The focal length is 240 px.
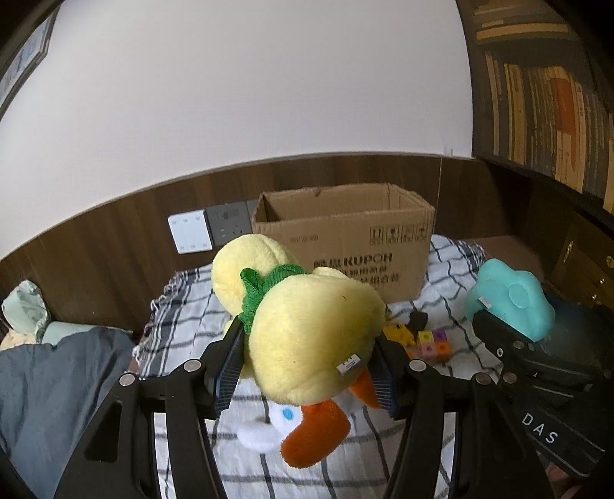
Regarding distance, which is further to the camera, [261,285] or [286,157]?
[286,157]

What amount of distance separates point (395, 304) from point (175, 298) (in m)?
0.40

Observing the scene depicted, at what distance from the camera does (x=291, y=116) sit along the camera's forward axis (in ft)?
1.32

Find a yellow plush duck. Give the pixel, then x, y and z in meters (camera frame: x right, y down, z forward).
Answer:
(307, 330), at (0.001, 0.027, 0.088)

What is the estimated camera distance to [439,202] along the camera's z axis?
46.8cm

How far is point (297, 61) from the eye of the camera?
342 millimetres

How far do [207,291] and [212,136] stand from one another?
31.1 centimetres

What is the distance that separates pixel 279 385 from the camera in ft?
0.28

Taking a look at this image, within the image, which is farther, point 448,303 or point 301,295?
point 448,303

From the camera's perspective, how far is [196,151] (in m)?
0.42

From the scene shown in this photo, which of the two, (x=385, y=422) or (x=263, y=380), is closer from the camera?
(x=263, y=380)

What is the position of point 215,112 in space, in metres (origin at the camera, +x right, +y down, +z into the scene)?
(-0.178, -0.297, 0.383)

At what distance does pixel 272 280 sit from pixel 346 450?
194 millimetres

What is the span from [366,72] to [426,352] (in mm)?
508

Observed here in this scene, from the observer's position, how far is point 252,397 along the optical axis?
240 mm

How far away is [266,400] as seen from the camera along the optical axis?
0.772ft

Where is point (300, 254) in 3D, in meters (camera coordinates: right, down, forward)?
(-0.005, -0.007, 0.288)

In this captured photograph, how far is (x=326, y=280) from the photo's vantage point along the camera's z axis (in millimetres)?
105
